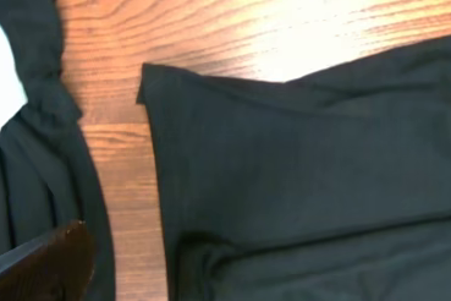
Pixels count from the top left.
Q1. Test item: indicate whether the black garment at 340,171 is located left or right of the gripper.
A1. right

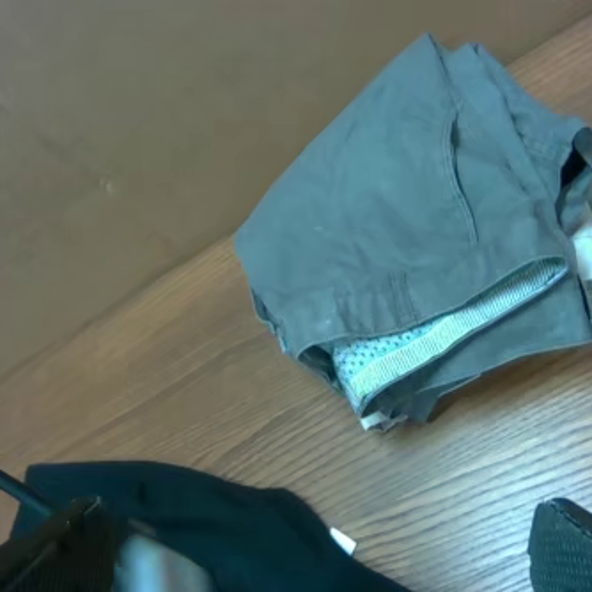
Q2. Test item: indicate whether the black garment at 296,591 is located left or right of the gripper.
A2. left

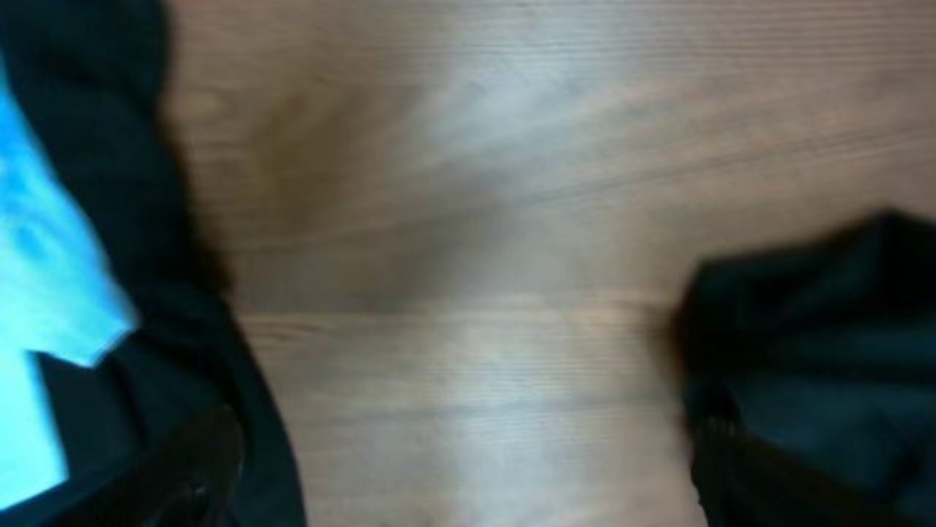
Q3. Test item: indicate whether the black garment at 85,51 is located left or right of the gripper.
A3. left

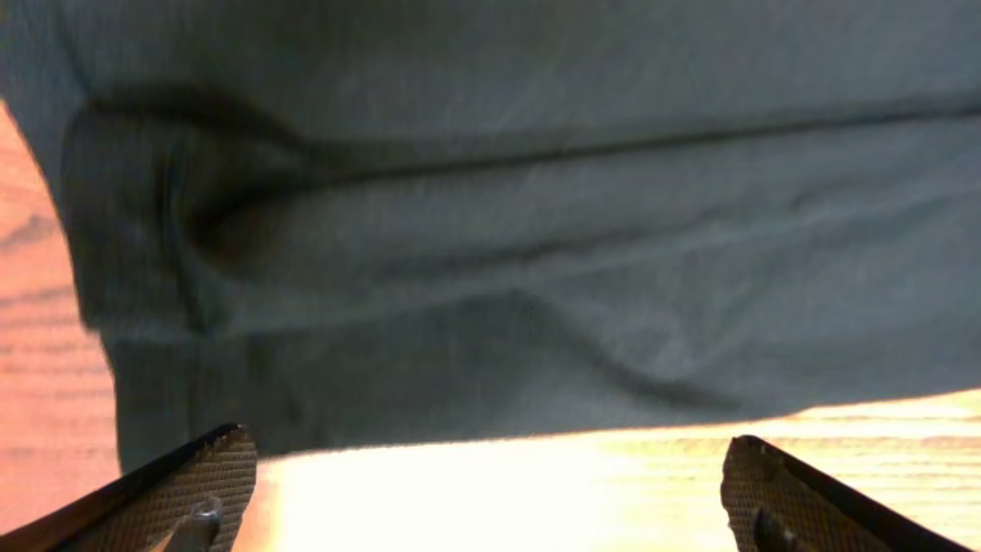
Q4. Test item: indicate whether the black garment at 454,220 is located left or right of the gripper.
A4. left

